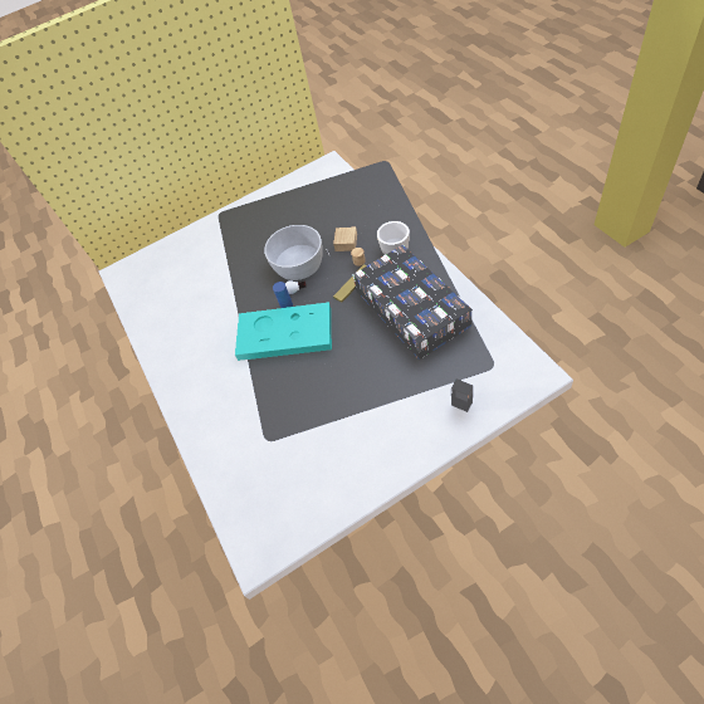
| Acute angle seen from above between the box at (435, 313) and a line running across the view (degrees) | 57 deg |
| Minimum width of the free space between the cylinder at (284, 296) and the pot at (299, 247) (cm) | 4.3 cm |
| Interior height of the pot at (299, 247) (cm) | 4.6 cm |
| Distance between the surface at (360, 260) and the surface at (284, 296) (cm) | 17.1 cm |
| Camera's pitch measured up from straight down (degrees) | 35 deg |
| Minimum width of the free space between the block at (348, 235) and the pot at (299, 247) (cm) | 2.4 cm |
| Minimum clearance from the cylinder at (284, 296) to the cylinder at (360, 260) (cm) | 14.8 cm |
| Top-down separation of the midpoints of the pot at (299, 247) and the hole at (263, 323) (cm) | 17.4 cm |
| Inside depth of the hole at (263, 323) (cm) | 0.6 cm |
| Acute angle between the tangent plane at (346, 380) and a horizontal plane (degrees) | 0 deg |
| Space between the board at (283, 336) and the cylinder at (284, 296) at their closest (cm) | 0.7 cm |
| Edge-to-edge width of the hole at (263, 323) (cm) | 3.8 cm |
